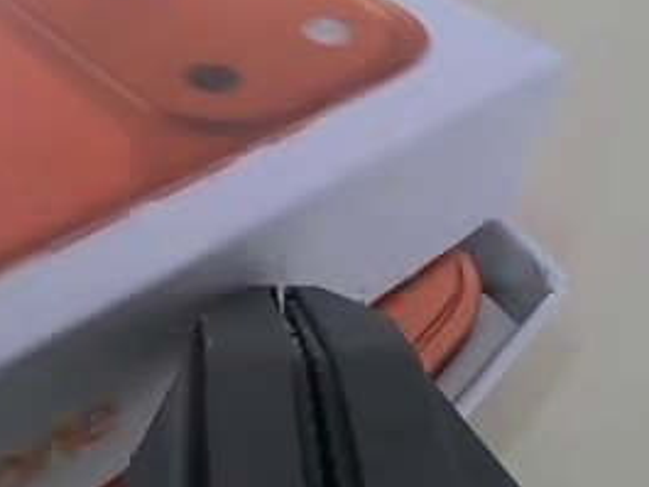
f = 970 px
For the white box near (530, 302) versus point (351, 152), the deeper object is the white box near (530, 302).
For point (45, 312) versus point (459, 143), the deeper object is point (459, 143).
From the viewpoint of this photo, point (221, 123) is 4.4 in away.
